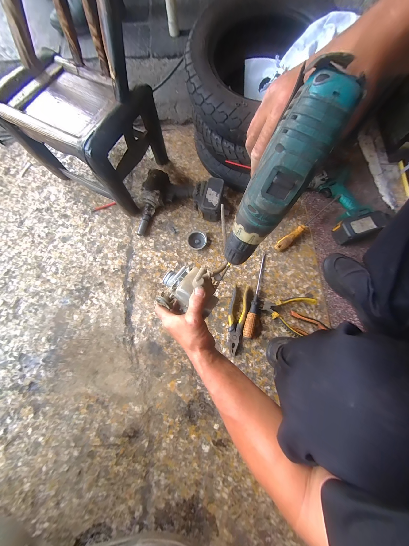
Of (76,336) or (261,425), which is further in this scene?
(76,336)

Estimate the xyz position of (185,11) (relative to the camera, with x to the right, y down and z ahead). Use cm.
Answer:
(-6.8, -94.9, 65.6)

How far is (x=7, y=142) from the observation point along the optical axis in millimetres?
663

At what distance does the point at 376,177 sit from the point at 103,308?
0.958m

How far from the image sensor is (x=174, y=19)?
1.964 feet

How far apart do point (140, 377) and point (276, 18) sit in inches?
38.48

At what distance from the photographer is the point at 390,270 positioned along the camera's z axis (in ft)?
1.245

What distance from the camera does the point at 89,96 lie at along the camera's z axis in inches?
17.72

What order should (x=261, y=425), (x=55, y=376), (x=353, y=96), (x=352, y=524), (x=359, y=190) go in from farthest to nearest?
(x=359, y=190) → (x=55, y=376) → (x=261, y=425) → (x=352, y=524) → (x=353, y=96)

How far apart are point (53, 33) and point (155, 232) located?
802mm

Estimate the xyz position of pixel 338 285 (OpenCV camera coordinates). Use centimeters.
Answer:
(36.7, 3.3, 49.6)

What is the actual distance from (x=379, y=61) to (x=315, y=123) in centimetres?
10.0

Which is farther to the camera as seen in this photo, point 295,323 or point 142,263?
point 142,263

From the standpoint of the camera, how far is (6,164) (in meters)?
0.645

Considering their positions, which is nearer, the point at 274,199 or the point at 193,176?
the point at 274,199

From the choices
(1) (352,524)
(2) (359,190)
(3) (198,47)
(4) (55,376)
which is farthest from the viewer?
(2) (359,190)

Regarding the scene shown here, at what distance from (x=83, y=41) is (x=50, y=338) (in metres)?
0.972

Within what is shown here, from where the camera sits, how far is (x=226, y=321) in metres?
0.519

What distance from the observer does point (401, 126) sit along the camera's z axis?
1.796ft

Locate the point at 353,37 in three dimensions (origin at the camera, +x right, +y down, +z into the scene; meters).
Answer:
(0.118, -0.186, 0.143)

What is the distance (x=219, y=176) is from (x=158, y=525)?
2.986 ft

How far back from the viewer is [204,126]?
48.1cm

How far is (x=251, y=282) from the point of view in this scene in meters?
0.541
